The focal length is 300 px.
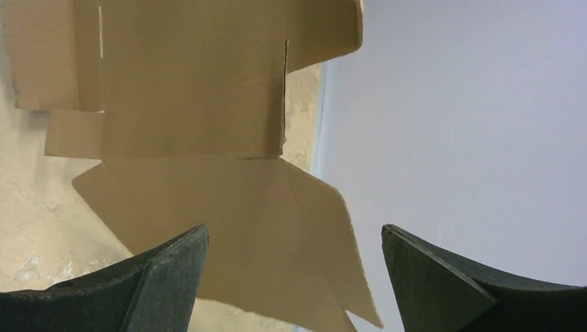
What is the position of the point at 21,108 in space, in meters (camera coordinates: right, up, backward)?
(-0.323, 0.071, -0.346)

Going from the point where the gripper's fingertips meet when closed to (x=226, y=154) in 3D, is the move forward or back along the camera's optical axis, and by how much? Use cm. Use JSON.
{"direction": "forward", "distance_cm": 9.8}

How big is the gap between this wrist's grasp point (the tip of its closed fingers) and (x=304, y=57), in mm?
113

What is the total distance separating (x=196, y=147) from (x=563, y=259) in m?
0.492

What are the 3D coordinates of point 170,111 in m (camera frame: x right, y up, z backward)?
(-0.121, 0.055, -0.281)

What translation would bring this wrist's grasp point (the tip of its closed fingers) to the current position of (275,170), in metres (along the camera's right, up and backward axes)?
(-0.015, 0.026, -0.072)

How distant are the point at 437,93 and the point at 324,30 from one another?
18.50 inches

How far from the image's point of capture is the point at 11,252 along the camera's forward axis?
13.88 inches

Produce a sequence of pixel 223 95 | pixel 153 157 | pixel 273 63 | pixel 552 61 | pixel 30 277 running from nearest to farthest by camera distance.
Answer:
pixel 273 63
pixel 223 95
pixel 153 157
pixel 30 277
pixel 552 61

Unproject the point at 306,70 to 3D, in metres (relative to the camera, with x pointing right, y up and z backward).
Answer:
(0.019, 0.246, -0.739)

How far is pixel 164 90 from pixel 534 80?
54.5cm

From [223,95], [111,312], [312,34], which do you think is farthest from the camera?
[223,95]

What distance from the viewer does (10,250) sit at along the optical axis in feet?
1.155

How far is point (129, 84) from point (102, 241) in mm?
235

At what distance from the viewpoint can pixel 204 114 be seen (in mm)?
256

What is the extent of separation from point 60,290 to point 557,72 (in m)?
0.624

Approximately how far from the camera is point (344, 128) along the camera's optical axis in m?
0.719

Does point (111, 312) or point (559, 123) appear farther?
point (559, 123)

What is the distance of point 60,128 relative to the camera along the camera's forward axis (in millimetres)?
344

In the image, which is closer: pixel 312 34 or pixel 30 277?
pixel 312 34

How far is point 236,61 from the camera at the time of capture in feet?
0.760

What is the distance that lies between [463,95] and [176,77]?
495mm

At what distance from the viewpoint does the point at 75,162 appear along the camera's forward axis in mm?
402

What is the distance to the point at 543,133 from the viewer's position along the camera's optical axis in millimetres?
451

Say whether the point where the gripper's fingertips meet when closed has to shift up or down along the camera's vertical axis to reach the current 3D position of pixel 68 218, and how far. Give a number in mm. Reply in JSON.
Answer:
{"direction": "down", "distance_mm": 38}

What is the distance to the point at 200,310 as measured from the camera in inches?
19.79

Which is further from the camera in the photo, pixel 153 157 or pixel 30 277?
pixel 30 277
